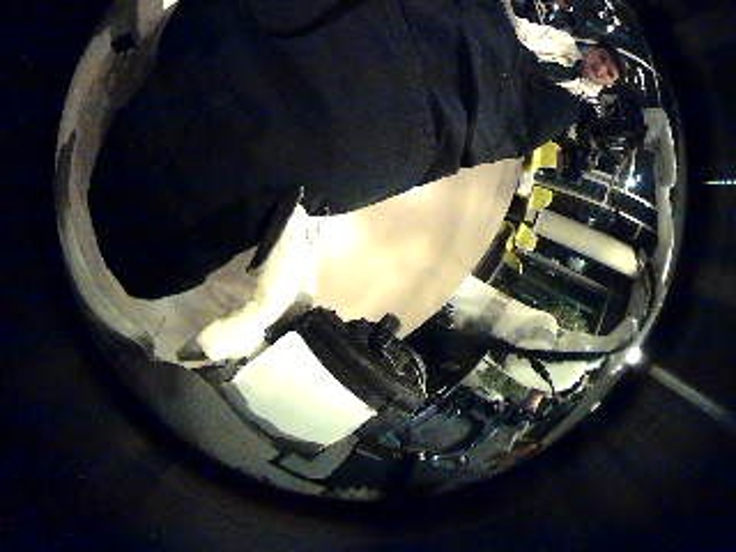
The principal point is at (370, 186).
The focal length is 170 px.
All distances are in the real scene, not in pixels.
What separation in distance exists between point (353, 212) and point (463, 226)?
0.555ft

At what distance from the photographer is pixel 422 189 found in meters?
0.14

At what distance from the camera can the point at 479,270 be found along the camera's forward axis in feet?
9.32

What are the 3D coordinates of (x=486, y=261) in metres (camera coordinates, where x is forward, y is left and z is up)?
(2.921, -2.330, -1.506)

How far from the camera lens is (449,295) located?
270mm

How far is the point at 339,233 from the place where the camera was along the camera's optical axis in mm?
111

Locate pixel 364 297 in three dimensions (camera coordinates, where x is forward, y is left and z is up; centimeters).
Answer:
(14.2, 0.6, -10.2)

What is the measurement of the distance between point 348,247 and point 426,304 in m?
0.20

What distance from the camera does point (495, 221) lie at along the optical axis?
299mm

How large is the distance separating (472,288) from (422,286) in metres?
0.27

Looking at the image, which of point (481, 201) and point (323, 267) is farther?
point (481, 201)

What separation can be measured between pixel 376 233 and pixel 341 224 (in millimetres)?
31

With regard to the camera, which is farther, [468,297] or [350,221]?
[468,297]

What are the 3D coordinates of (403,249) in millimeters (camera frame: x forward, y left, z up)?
(152, -30, -58)

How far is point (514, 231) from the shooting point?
6.747ft

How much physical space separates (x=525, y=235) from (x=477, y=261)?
353.0cm

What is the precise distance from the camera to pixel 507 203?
0.32m

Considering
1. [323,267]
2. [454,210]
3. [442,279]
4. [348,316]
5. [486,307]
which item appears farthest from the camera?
[486,307]

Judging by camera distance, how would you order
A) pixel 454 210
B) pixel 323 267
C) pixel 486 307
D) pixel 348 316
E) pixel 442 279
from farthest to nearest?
pixel 486 307, pixel 442 279, pixel 454 210, pixel 348 316, pixel 323 267

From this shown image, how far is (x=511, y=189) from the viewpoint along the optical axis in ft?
1.05

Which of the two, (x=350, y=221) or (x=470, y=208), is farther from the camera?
(x=470, y=208)

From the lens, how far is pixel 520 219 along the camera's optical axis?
2.17 meters

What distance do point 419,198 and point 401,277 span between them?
84mm
